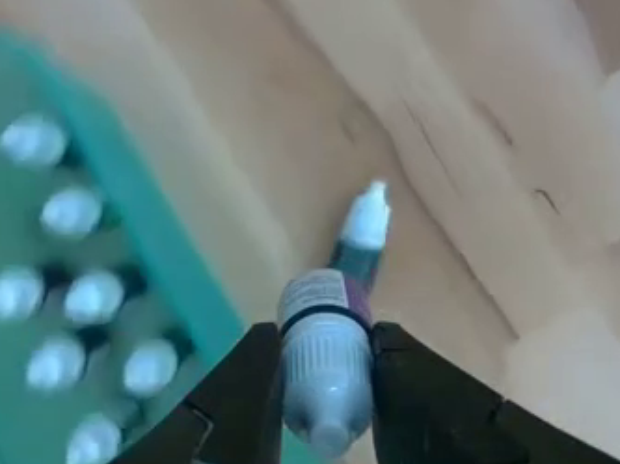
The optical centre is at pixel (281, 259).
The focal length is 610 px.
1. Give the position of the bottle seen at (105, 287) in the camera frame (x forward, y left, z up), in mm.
[231, 66, -13]
